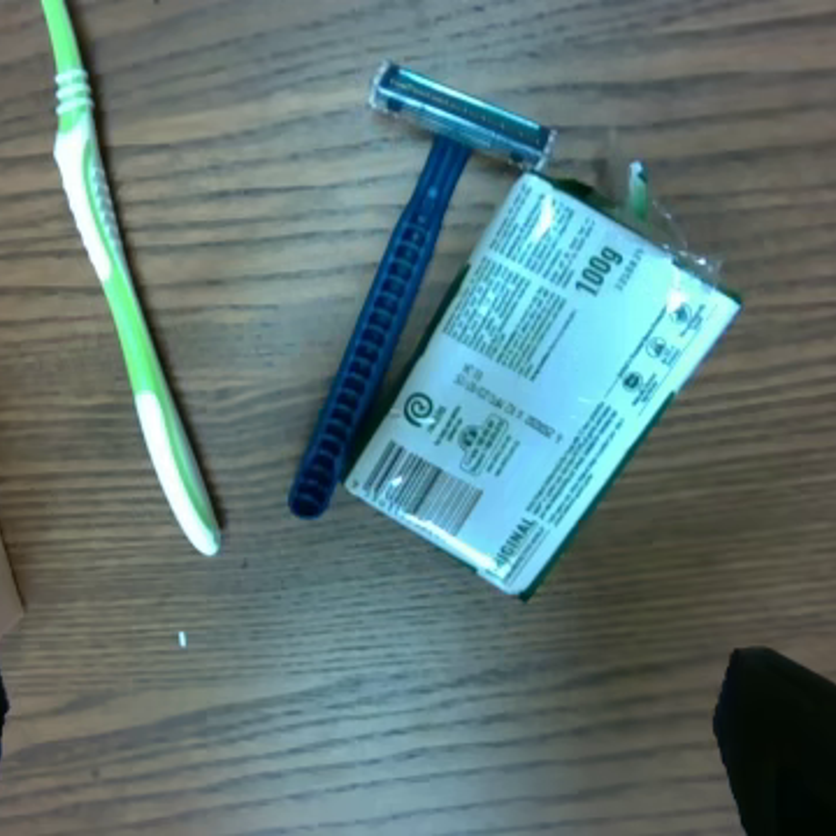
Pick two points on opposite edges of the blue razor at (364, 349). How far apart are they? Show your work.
Real span ≈ 11.4 cm
Edge pixels: (297, 513), (470, 95)
Span in the image = √((470 − 297)² + (513 − 95)²) = 452 px
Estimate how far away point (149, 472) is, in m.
0.217
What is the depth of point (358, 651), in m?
0.222
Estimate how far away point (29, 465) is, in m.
0.221
